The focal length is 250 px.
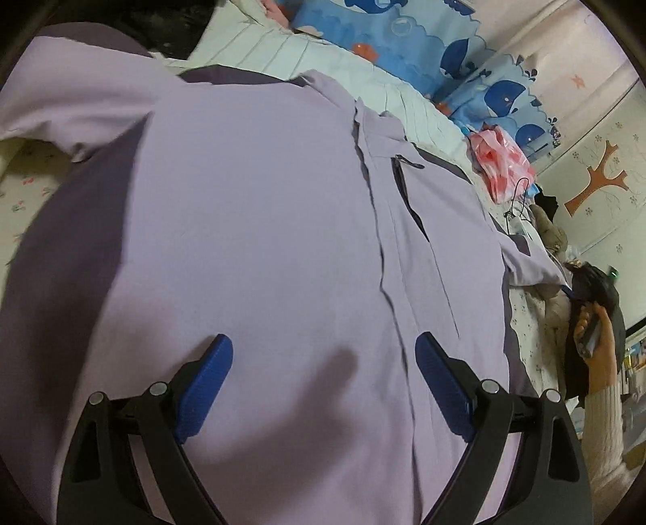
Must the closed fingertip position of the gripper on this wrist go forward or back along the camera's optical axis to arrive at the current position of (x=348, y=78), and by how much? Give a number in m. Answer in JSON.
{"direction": "forward", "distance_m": 0.347}

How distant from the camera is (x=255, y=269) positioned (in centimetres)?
14.3

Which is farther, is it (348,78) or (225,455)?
(348,78)

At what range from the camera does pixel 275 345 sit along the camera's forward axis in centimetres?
13.2

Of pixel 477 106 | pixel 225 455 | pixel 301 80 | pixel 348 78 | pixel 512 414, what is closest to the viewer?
pixel 512 414

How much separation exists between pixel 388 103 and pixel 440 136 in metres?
0.205

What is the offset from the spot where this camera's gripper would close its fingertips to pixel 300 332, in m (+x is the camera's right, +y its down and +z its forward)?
(-0.013, 0.001, 0.012)

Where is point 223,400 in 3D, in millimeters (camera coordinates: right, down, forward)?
(-50, 65, 106)

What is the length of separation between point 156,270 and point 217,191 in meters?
0.064

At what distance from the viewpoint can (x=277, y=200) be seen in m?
0.168

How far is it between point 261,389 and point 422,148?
0.598 m

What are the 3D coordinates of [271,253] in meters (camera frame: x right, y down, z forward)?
(-0.032, -0.011, 0.153)

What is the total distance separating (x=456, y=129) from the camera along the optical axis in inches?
27.54

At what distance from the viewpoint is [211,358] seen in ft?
0.308

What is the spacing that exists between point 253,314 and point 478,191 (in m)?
0.707

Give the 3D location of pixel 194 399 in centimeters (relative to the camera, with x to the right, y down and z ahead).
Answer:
(-4.6, 4.6, 7.2)

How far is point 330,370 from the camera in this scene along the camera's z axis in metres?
0.139

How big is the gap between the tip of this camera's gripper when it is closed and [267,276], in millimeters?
48

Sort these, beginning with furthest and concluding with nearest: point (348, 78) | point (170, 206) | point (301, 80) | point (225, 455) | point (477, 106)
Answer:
point (477, 106)
point (348, 78)
point (301, 80)
point (170, 206)
point (225, 455)

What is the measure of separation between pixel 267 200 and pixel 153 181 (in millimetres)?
79

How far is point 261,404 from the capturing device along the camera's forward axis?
11.5cm

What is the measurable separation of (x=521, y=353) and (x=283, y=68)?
720 mm

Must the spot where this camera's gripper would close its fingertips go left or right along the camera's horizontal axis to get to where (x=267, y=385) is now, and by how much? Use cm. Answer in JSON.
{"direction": "left", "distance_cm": 2.9}

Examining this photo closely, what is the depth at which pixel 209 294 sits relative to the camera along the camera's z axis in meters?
0.124

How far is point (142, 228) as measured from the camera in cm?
11.1

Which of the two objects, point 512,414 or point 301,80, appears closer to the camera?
point 512,414

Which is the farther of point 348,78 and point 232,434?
point 348,78
